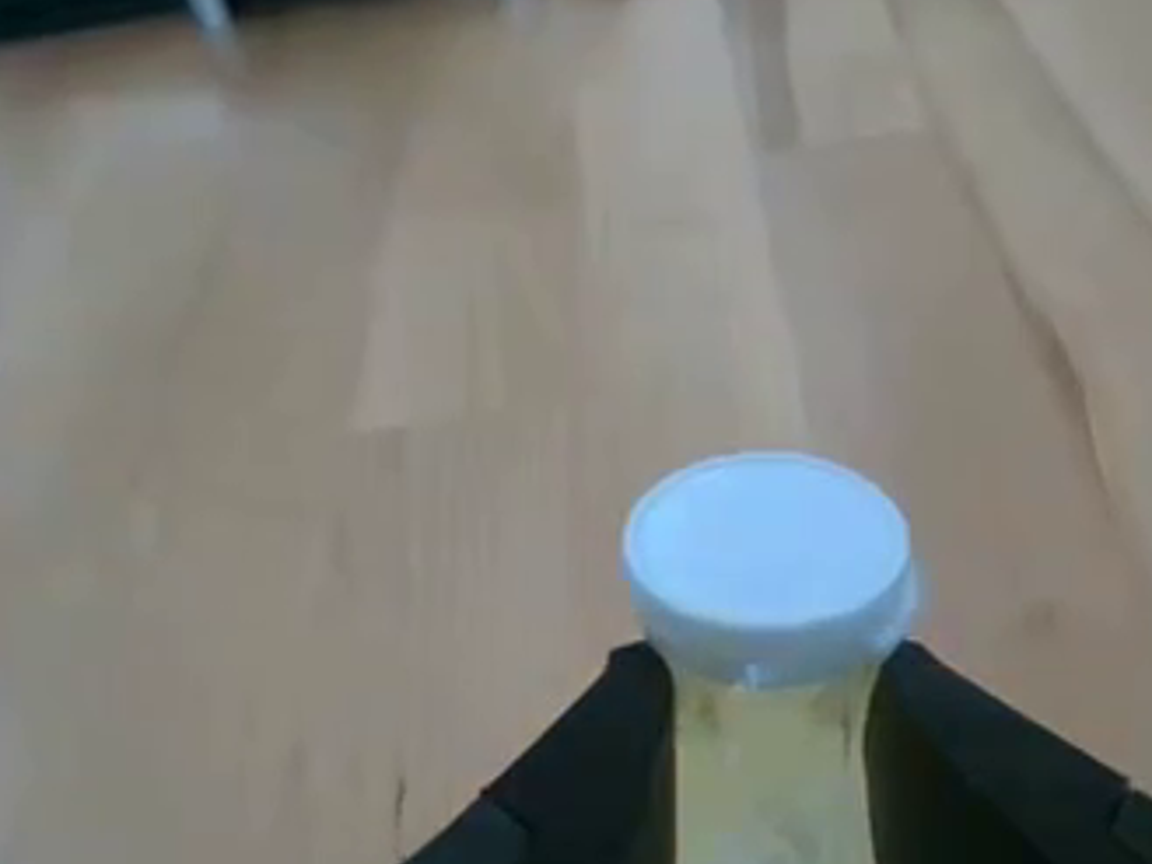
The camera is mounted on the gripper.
Side to side, the width of the white cap is about 1.0 inches.
